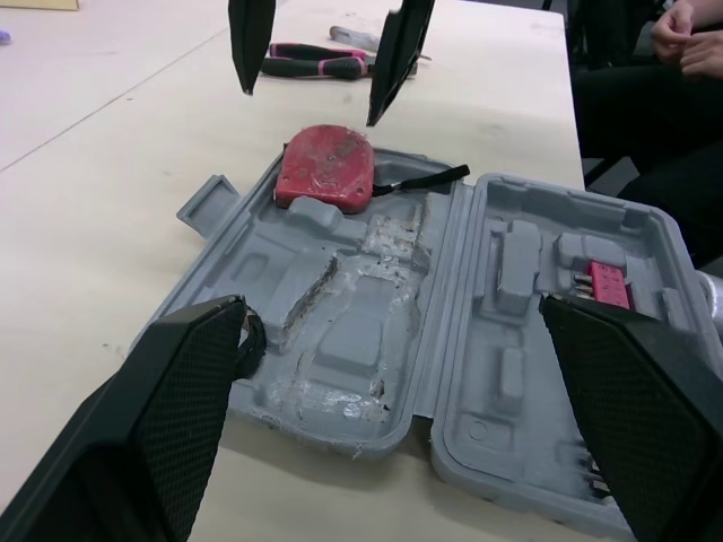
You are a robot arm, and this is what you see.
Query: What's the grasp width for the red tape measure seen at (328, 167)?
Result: ~5.7 centimetres
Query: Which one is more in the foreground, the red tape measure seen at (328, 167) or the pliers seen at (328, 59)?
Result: the red tape measure
